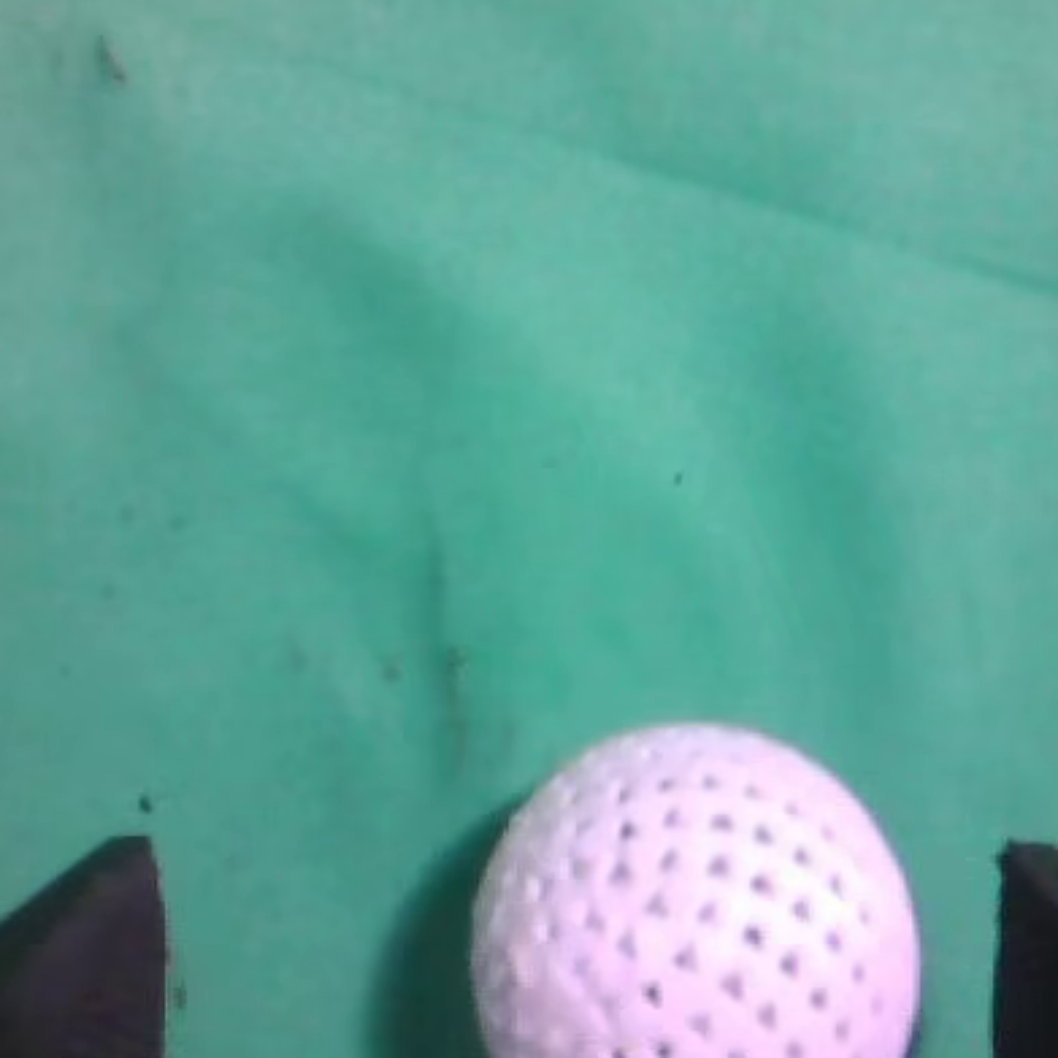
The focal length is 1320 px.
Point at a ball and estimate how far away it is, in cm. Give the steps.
Location: (694, 964)
Endpoints: (472, 961), (918, 961)
Span in the image = 918 - 472 = 446 px
Real span ≈ 3.9 cm
Depth = focal length · real span / span in the image = 1320 · 3.9 / 446 = 11.5 cm
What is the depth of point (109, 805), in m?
0.140
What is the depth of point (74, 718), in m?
0.140
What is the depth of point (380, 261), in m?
0.143
